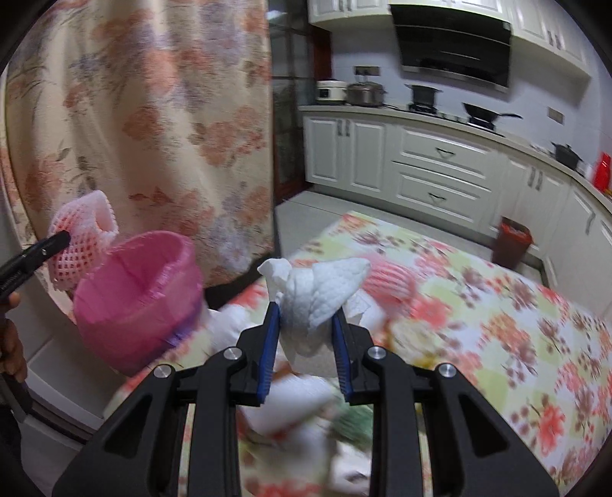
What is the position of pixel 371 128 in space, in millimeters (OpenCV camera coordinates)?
(465, -863, 1445)

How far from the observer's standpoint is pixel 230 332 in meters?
0.227

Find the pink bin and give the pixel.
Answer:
(138, 302)

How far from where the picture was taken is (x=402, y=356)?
22.1 centimetres

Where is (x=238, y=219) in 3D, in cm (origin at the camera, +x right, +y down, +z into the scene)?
(-17.9, -8.6, 61.4)

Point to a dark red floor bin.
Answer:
[513,245]

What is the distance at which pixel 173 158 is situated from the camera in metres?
0.377

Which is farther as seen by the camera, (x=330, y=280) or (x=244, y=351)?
(x=330, y=280)

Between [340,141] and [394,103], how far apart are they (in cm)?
67.9

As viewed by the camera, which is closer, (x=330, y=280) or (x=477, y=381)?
(x=330, y=280)

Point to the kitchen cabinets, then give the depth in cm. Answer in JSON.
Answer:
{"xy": [440, 164], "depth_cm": 128.2}

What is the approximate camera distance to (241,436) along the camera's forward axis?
0.185 meters

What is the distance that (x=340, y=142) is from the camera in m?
1.649

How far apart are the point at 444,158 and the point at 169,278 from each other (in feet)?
5.200

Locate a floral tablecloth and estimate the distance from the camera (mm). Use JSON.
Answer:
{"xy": [497, 306], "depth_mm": 283}

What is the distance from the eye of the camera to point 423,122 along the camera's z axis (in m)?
1.201

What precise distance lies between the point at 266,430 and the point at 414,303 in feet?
0.855

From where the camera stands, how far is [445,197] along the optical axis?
1.371m

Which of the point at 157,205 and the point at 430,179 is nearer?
the point at 157,205

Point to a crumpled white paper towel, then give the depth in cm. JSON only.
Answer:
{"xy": [318, 294], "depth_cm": 11.0}

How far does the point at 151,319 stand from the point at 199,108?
1.399ft

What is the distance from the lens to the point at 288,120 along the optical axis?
1.891 metres
